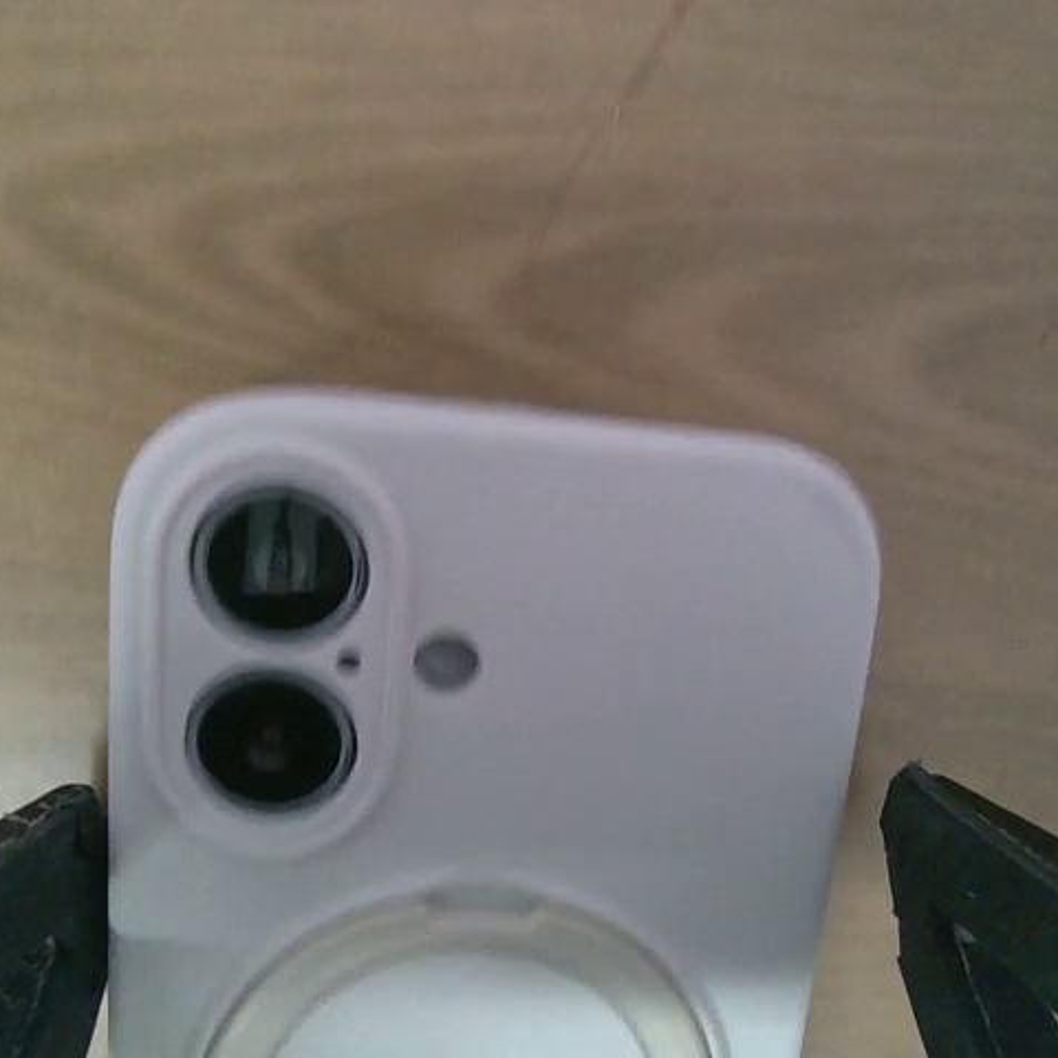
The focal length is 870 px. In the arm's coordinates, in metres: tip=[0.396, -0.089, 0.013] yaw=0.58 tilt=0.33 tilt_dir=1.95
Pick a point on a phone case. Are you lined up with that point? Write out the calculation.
Phone case: pixel (567, 858)
Where the gripper would land: (503, 828)
Error right in the picture ≈ 0.006 m
Error up in the picture ≈ 0.001 m
Picture right, in the arm's axes = (cos(yaw), sin(yaw)) = (cos(0.58), sin(0.58)) = (0.836, 0.548)
Picture up, in the arm's axes = (-sin(yaw), cos(yaw)) = (-0.548, 0.836)
Move = error right × picture right + error up × picture up = 0.006 × (0.836, 0.548) + 0.001 × (-0.548, 0.836) = (0.004, 0.004) m
New position = tip + move = (0.396, -0.089) + (0.004, 0.004) = (0.400, -0.085) m
Distance to move = √(0.004² + 0.004²) = 0.006 m
Lined up (within 0.02 m)? 0.006 < 0.02, so yes
